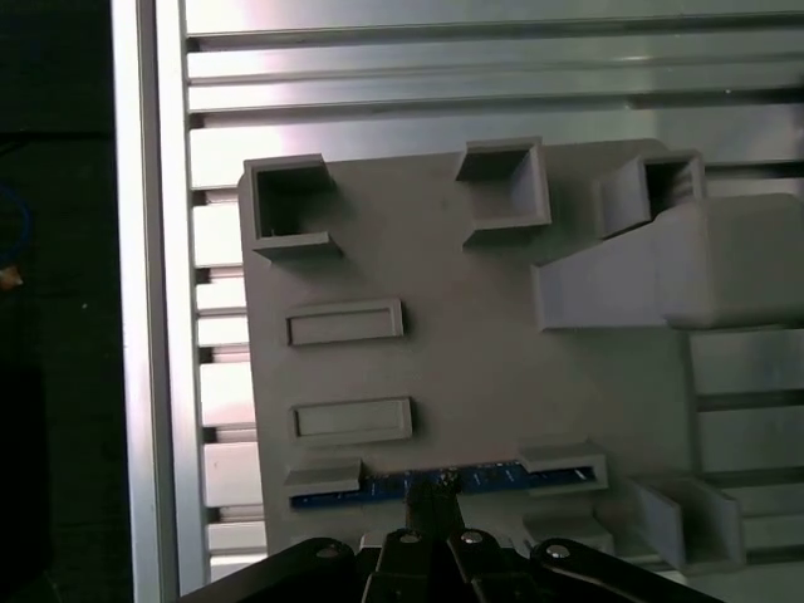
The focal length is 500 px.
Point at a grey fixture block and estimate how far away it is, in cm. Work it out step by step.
Location: (358, 421)
Edge pixels: (290, 427), (412, 418)
Span in the image = √((412 - 290)² + (427 - 418)²) = 122 px
Real span ≈ 5.6 cm
Distance = focal length · real span / span in the image = 500 · 5.6 / 122 = 23.0 cm
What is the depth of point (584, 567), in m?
0.101
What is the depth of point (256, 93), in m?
0.255
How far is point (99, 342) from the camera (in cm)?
108.0
